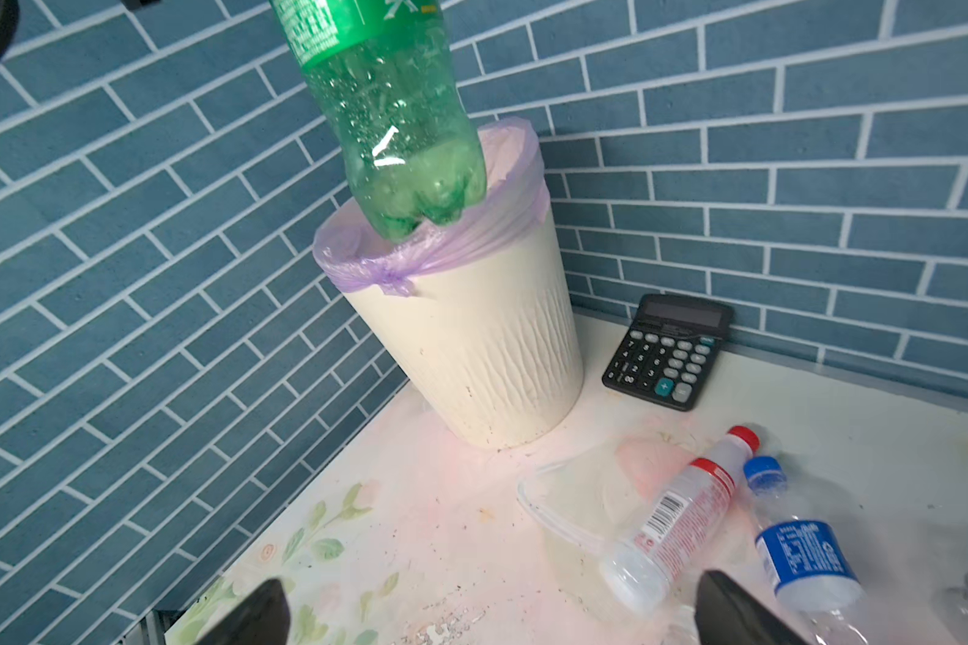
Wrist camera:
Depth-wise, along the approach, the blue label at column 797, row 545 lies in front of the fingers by 16.1 cm.
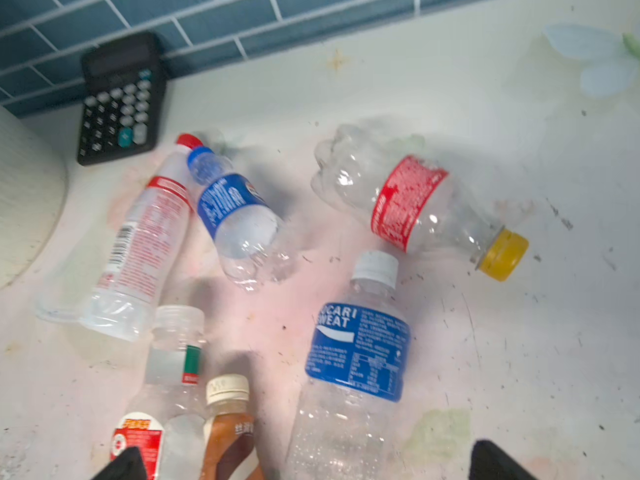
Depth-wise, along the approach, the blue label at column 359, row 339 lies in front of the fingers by 9.8 cm.
